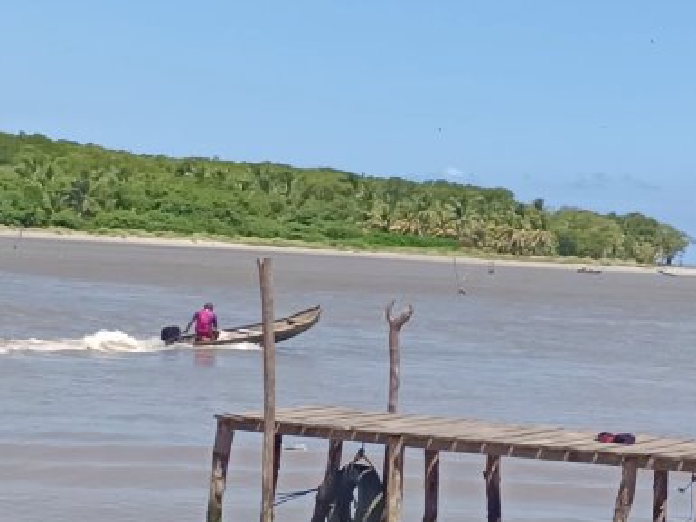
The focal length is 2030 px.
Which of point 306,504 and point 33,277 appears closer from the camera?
point 306,504

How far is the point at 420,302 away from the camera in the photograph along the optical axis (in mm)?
69325

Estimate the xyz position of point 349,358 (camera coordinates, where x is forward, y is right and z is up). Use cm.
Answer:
(4390, 4, -211)

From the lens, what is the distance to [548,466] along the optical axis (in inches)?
1035

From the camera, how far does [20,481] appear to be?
910 inches

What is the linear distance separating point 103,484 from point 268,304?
4132 millimetres

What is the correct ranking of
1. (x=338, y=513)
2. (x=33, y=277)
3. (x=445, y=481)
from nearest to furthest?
(x=338, y=513), (x=445, y=481), (x=33, y=277)

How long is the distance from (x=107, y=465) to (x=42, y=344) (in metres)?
17.2

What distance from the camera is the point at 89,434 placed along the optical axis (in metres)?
27.3

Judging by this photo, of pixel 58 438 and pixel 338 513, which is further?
pixel 58 438

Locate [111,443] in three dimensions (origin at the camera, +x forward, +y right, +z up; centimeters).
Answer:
(2649, -305, -236)

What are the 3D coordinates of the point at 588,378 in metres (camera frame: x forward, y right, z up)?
(40.87, 4.86, -2.38)

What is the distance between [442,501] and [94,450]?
4822mm

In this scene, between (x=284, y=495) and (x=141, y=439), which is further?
(x=141, y=439)

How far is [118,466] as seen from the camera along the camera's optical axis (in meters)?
24.5

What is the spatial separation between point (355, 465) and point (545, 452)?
2.81m

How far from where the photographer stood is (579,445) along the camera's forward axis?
18.6 m

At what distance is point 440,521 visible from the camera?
2221 cm

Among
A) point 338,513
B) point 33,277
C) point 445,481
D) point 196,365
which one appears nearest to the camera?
point 338,513

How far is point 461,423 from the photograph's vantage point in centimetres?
2015

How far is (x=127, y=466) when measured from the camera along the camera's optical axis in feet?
80.5

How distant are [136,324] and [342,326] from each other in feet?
22.1

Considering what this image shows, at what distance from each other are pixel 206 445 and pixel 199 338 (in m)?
16.4
